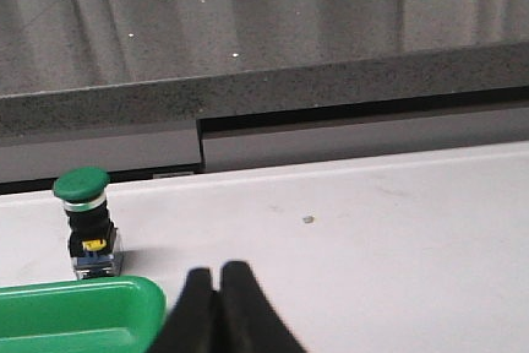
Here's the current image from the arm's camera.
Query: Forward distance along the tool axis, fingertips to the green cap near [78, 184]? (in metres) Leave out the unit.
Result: 0.272
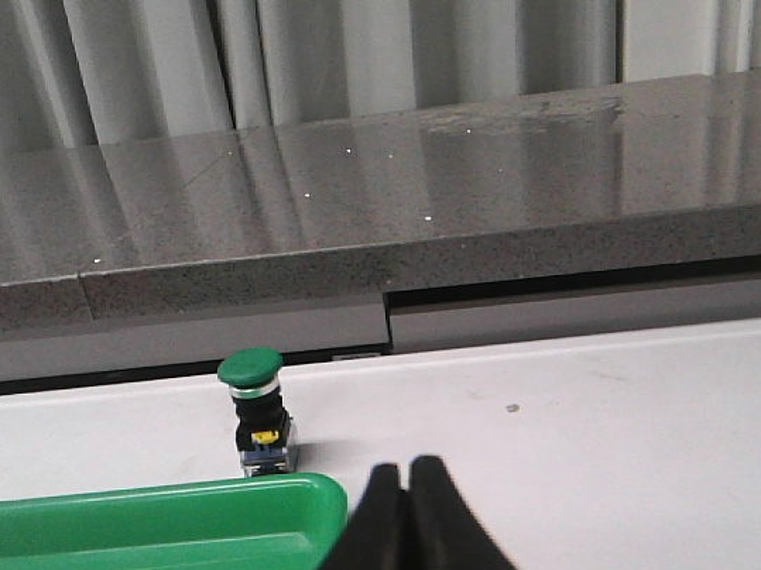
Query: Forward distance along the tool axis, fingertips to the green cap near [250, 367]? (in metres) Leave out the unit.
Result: 0.269
